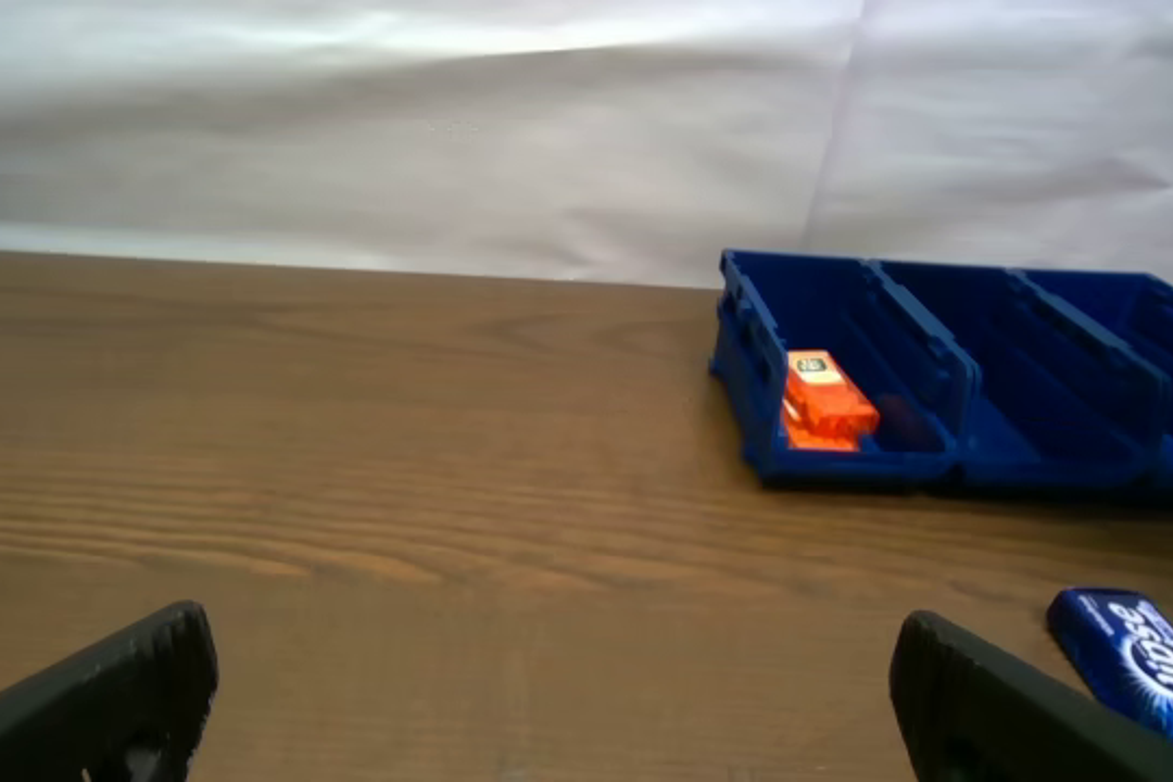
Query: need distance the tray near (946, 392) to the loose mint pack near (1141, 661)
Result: 14.2 cm
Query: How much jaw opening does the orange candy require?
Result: 4.6 cm
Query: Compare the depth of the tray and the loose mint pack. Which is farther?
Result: the tray
